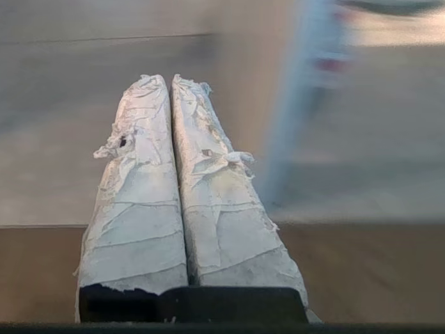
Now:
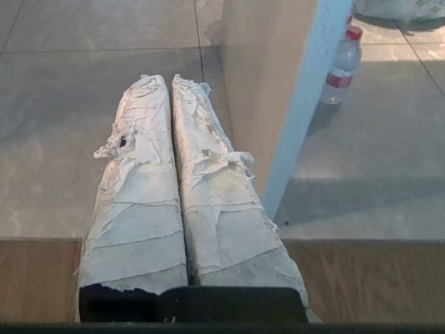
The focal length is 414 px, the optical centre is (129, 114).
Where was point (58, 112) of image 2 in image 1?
[49, 101]
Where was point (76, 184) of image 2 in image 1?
[68, 172]
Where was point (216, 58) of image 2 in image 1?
[208, 45]
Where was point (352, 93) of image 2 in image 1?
[344, 78]
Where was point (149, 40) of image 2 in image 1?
[140, 29]
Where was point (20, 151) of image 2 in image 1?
[11, 141]
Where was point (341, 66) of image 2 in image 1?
[333, 49]
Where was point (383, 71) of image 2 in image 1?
[373, 56]
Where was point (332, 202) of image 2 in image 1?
[326, 184]
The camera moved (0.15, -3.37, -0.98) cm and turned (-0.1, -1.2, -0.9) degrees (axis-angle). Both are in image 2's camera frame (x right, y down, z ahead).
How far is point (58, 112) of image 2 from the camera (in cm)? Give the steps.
In image 1: (49, 101)
Lens distortion: small
Corrected for the turn = (49, 101) rotated by (0.1, 1.2, 0.9) degrees = (58, 99)
Parallax in y = 99 - 112 = -13 px
Pixels from centre = 99 - 114 = -15 px
Depth = (focal length * move down - pixels from centre * move ahead) / parallax = (414 * (-3.37) - (-15) * (-0.98)) / (-13) = (-1395.18 - 14.7) / (-13) = -1409.88 / (-13) = 108.5 cm
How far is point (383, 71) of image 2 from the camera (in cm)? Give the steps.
In image 1: (373, 56)
Lens distortion: small
Corrected for the turn = (373, 56) rotated by (0.1, 1.2, 0.9) degrees = (386, 58)
Parallax in y = 58 - 71 = -13 px
Pixels from centre = 58 - 114 = -56 px
Depth = (focal length * move down - pixels from centre * move ahead) / parallax = (414 * (-3.37) - (-56) * (-0.98)) / (-13) = (-1395.18 - 54.88) / (-13) = -1450.06 / (-13) = 111.5 cm
